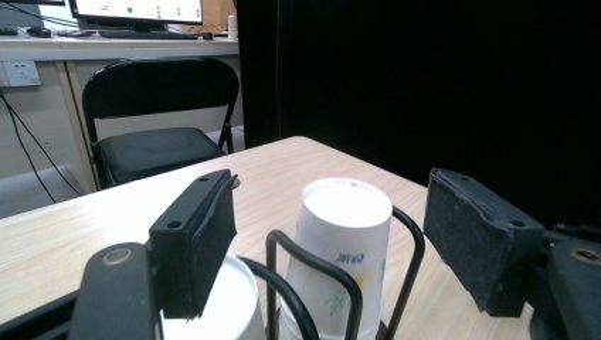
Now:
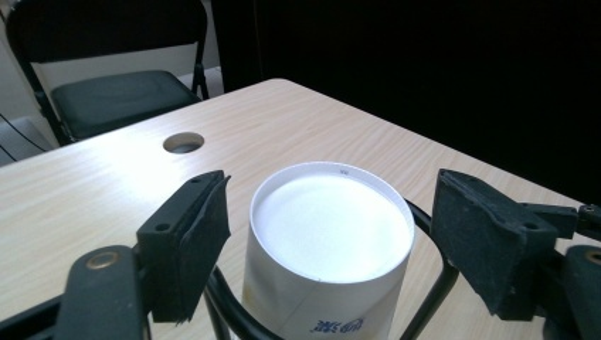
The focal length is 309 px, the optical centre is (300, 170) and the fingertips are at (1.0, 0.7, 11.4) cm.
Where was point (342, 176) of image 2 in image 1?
[352, 187]
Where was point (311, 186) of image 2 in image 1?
[327, 192]
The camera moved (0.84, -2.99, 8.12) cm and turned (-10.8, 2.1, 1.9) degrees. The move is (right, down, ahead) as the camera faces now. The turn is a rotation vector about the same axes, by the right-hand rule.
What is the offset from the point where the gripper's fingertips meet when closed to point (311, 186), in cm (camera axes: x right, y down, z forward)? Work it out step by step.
Same point in image 1: (327, 192)
Lens distortion: small
Without the rotation = (327, 192) rotated by (10.8, -2.1, -1.9) degrees = (315, 133)
Disparity in y = 133 - 186 = -53 px
Pixels from centre = 133 - 170 = -37 px
Depth = (focal length * move down - pixels from centre * move ahead) / disparity = (309 * (-2.99) - (-37) * 8.12) / (-53) = (-923.91 - (-300.44)) / (-53) = -623.47 / (-53) = 11.8 cm
Right of the camera = (x - centre x) * depth / focal length = (311 - 300) * 11.8 / 309 = 0.4 cm
Down from the camera = (y - centre y) * depth / focal length = (186 - 170) * 11.8 / 309 = 0.6 cm
Offset = (right, down, depth) - fingertips = (0.4, 0.6, 11.8) - (1.0, 0.7, 11.4) = (-0.6, -0.1, 0.4) cm
Would closing now pinch that exact spot? yes
